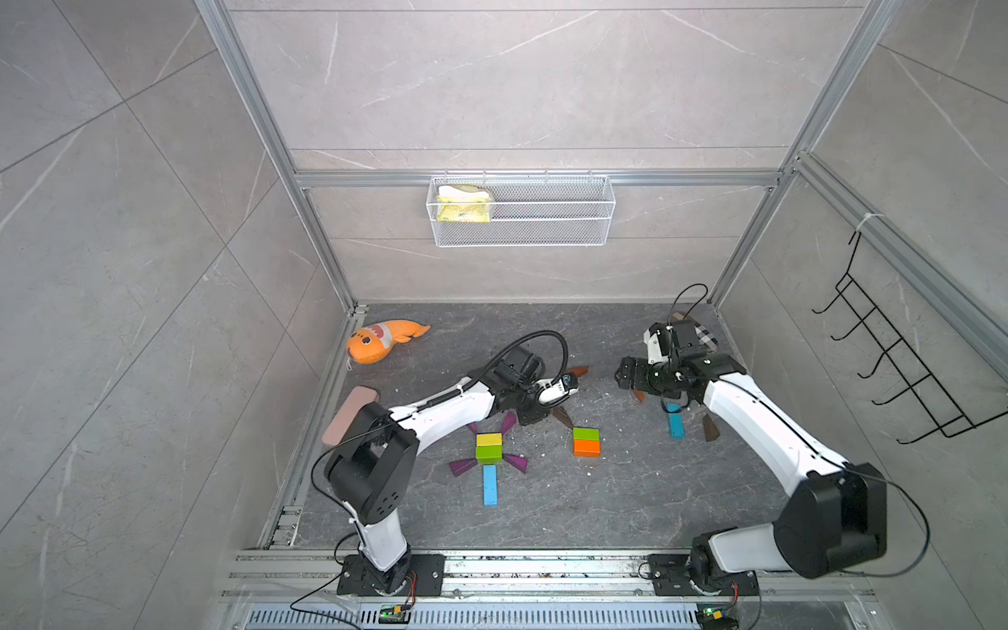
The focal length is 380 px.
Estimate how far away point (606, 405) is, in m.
1.000
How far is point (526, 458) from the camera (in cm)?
89.9
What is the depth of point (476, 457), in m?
0.878
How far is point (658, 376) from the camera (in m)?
0.721
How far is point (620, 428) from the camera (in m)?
0.950
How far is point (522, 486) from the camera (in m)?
0.864
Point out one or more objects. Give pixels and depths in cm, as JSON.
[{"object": "orange rectangular block", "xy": [584, 448], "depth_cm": 89.7}, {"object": "purple wedge block", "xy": [467, 463], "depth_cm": 87.3}]
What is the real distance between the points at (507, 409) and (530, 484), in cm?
27.6
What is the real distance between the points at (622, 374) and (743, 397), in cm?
26.3
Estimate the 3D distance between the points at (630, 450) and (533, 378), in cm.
35.5
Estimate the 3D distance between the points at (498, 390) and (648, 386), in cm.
32.1
